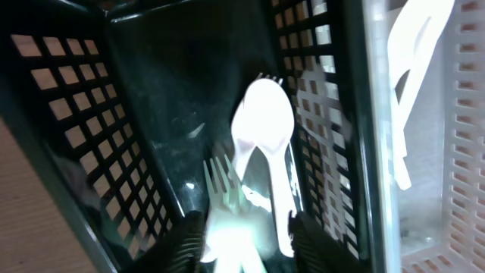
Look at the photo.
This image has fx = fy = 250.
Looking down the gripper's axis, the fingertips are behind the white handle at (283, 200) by 80 mm.
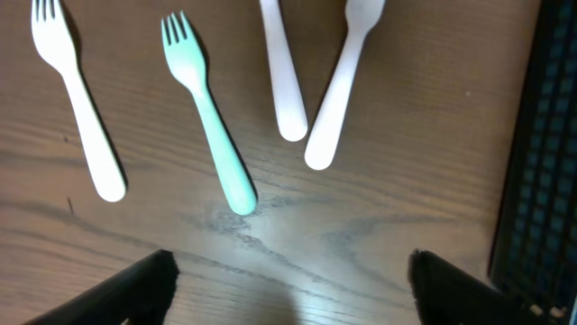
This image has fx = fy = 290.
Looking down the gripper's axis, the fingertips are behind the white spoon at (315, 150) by 136 mm.
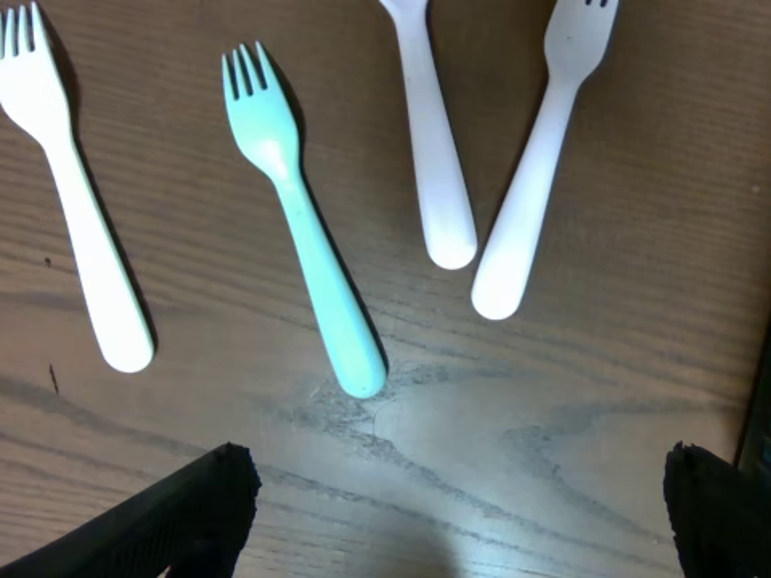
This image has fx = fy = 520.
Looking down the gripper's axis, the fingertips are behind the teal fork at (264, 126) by 150 mm.
